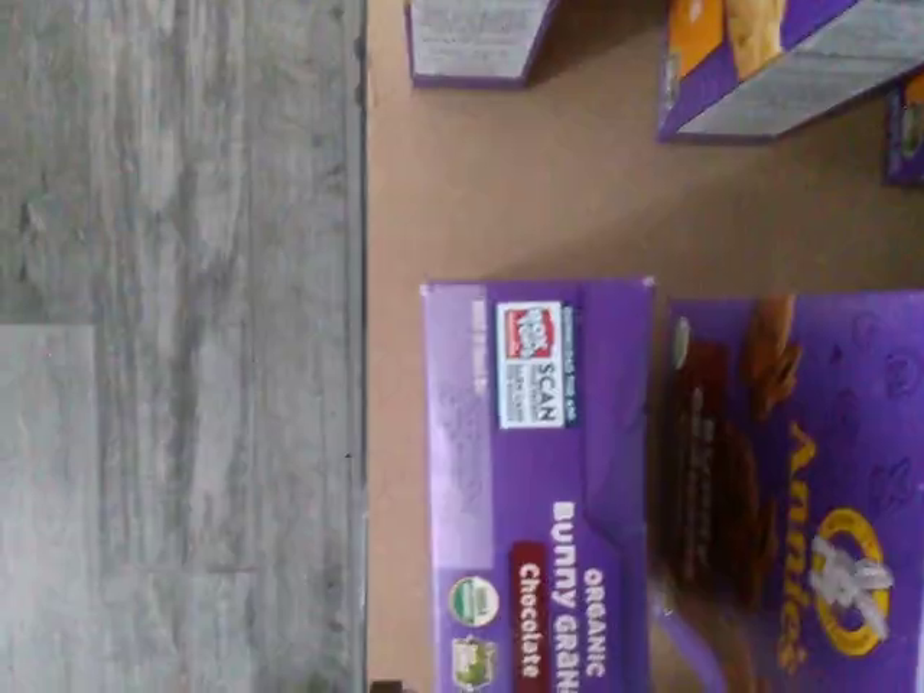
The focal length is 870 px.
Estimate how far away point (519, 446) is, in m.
0.17
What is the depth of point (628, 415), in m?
0.17
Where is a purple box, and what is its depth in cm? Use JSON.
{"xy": [537, 364], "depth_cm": 16.9}
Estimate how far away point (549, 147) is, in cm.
36.9
